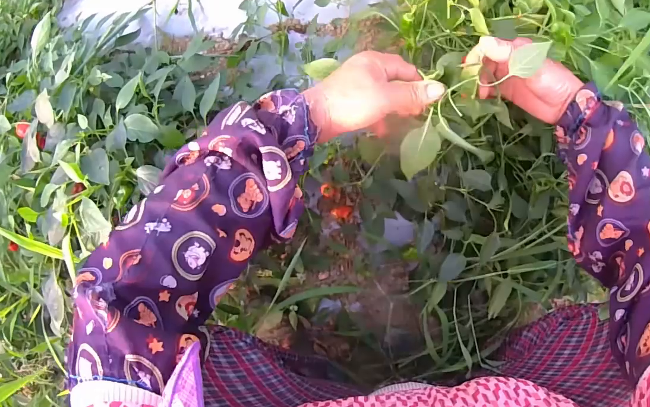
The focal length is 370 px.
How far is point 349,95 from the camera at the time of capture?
295 mm

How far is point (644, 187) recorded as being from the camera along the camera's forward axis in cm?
24.1

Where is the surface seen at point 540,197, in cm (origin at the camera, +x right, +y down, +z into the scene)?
(29.5, -0.4, 44.0)

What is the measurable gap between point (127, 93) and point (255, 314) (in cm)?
42.1

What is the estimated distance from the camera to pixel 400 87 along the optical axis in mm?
310

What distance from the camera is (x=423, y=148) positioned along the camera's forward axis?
346 mm

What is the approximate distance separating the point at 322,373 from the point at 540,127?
514 mm

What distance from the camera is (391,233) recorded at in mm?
644

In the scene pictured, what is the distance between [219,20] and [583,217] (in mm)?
742

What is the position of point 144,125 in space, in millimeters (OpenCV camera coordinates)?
(-191, -75, 339)

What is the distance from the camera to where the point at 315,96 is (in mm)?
296

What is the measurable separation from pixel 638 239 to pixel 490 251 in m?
0.175

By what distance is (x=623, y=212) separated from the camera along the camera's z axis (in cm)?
25.0

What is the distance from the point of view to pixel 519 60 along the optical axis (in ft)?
0.915

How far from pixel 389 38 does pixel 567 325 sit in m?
0.580

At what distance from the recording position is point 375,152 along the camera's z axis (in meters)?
0.482

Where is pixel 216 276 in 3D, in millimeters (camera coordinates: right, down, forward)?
(-93, 62, 295)
